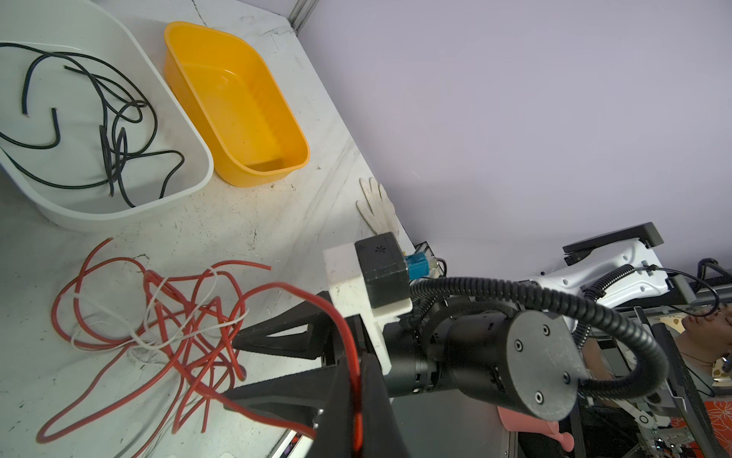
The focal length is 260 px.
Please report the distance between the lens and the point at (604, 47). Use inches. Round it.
19
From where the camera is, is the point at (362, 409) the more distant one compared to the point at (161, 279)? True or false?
false
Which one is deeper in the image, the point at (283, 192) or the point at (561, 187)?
point at (561, 187)
